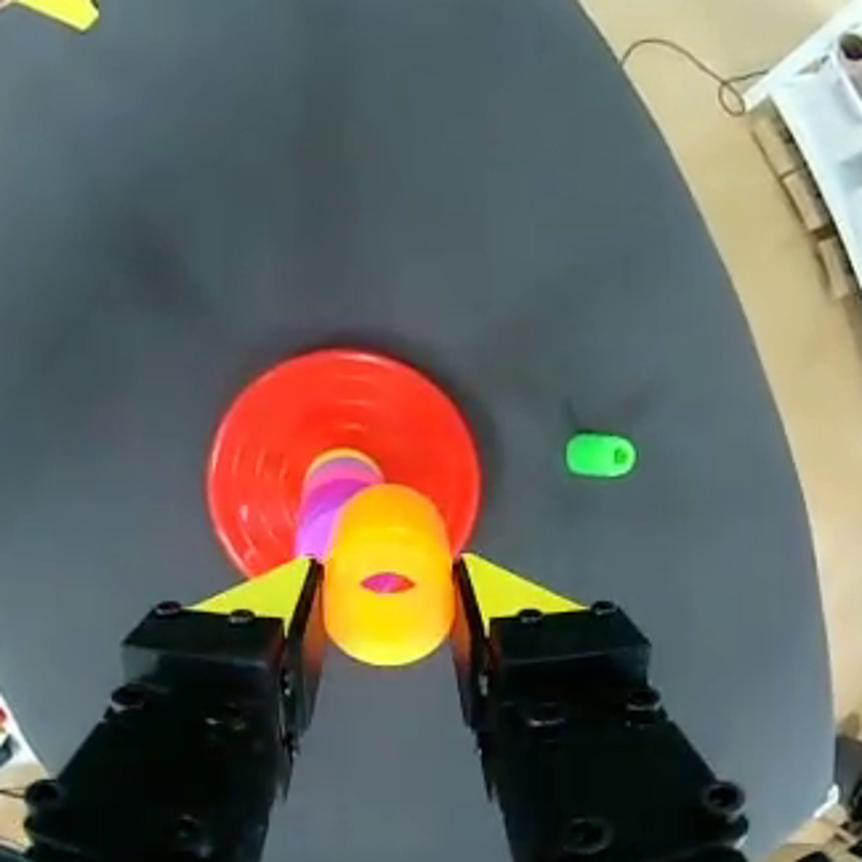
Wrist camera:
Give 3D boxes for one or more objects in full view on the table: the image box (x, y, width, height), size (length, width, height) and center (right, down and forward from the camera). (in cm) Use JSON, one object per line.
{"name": "green plastic cup", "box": [567, 434, 69, 45], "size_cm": [2.7, 2.7, 5.0], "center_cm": [10.9, 1.6, 36.0]}

